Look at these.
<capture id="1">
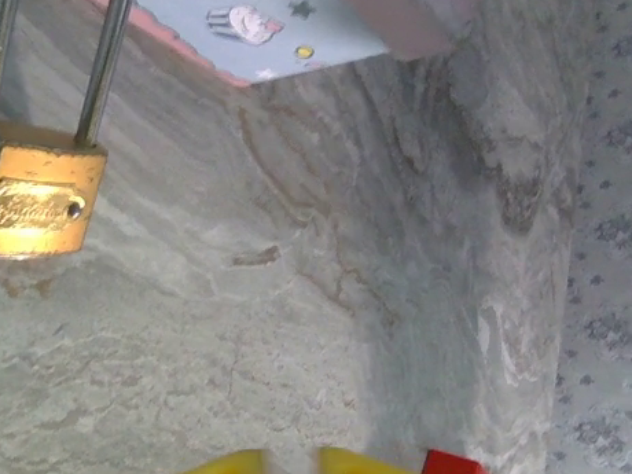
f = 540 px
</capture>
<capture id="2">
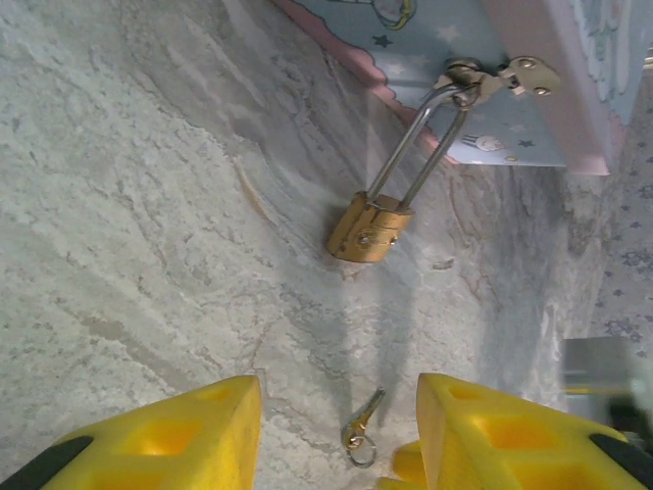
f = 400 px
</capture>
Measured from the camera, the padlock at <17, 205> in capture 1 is 4.1 in away.
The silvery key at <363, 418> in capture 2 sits 7.7 in from the camera.
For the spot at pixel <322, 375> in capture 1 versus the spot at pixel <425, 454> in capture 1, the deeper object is the spot at pixel <425, 454> in capture 1.
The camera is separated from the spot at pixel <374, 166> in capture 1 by 9.9 in.
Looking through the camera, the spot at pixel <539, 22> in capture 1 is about 18.1 in away.
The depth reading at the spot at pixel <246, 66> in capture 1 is 6.4 in.
